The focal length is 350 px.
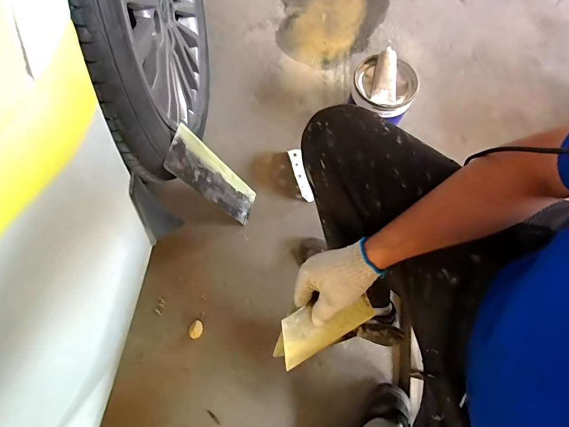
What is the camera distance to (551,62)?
946 millimetres

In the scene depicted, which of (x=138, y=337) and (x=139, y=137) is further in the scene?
(x=138, y=337)

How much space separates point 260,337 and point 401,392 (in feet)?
1.037

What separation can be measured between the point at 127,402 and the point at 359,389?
48.3cm

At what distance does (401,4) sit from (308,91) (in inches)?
16.53

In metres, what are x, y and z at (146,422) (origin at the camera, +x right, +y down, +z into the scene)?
(-0.280, 0.424, 0.726)

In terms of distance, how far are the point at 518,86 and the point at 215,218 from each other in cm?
89.1

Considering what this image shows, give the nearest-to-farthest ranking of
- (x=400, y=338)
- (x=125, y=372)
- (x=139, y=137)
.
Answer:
(x=139, y=137) → (x=400, y=338) → (x=125, y=372)

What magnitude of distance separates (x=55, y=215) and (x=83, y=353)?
0.226 m

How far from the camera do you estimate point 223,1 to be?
3.343 feet

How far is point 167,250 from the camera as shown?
820 mm

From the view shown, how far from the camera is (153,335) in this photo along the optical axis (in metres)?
0.778

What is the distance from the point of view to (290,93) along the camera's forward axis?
934 millimetres

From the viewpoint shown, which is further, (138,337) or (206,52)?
(206,52)

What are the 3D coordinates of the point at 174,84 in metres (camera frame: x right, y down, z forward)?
(-0.215, -0.254, 0.677)

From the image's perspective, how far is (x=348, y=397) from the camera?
2.484 ft

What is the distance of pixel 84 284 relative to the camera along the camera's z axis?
44.7cm

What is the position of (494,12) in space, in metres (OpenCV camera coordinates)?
(0.631, -0.605, 1.014)

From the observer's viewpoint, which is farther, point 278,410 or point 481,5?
point 481,5

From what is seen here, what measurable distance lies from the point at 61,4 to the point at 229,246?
60.1 cm

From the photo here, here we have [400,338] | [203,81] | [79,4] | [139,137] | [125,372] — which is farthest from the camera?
[203,81]

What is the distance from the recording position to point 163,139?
0.568 metres

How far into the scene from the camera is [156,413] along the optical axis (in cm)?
73.5
